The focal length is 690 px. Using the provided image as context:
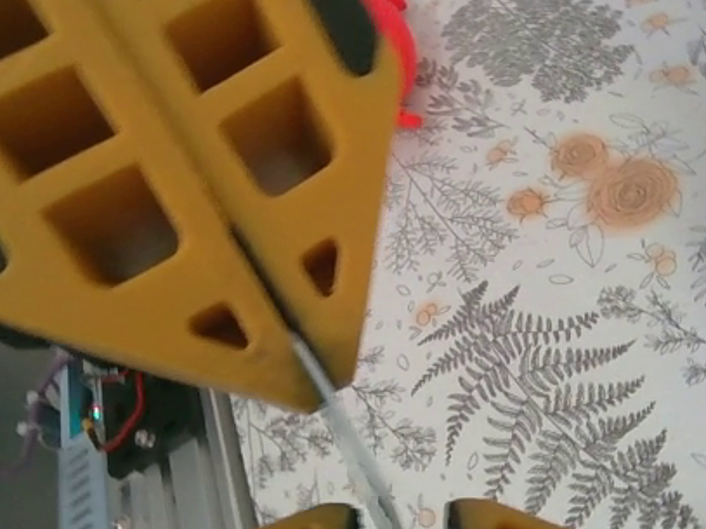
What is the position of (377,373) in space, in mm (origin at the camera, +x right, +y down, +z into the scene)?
(13, 59, 367)

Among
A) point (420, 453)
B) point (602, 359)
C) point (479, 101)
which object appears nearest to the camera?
point (602, 359)

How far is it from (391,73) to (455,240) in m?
0.314

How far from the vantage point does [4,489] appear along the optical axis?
49.2 cm

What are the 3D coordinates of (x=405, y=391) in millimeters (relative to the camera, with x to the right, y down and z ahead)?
(27, 66, 351)

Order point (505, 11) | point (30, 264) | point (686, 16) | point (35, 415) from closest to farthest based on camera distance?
point (30, 264), point (686, 16), point (505, 11), point (35, 415)

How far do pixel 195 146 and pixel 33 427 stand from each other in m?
0.494

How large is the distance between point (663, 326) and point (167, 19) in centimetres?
27.8

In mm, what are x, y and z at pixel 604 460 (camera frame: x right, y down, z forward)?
(106, 83, 279)

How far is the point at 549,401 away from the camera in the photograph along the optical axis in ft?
1.003

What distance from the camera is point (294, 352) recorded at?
0.075 metres

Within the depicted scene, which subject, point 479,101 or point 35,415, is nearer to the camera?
point 479,101

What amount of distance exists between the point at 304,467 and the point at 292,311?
0.996 feet

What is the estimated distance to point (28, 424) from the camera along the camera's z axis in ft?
1.640

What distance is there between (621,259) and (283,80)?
0.935 ft

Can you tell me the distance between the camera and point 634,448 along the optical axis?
0.275 m

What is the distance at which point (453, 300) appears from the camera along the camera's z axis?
0.365m

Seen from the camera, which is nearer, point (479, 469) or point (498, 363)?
point (479, 469)

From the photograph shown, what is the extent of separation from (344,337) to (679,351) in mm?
253

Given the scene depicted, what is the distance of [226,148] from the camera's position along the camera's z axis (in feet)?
0.239

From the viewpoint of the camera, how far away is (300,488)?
1.165 feet

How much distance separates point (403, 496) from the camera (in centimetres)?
31.7

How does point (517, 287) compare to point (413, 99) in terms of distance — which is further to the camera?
point (413, 99)
